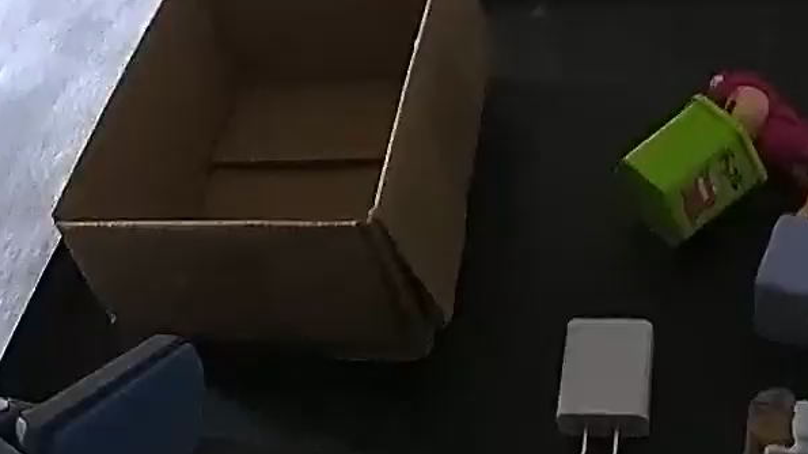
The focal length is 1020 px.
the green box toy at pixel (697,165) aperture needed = 0.055 m.
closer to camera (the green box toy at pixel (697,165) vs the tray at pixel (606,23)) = The green box toy.
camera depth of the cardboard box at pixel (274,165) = 0.505 m.
